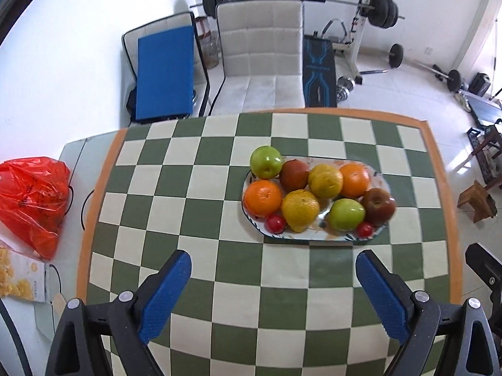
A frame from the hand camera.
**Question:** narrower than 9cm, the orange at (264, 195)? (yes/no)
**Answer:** Yes.

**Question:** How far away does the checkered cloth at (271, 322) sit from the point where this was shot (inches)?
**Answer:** Approximately 12.1in.

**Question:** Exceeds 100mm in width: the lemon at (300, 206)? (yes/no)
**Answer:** No.

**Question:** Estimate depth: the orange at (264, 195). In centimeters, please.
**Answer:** Approximately 33.7cm.

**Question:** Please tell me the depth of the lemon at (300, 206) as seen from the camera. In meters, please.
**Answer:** Approximately 0.320m.

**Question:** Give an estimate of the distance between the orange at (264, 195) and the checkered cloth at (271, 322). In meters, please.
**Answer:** Approximately 0.216m.

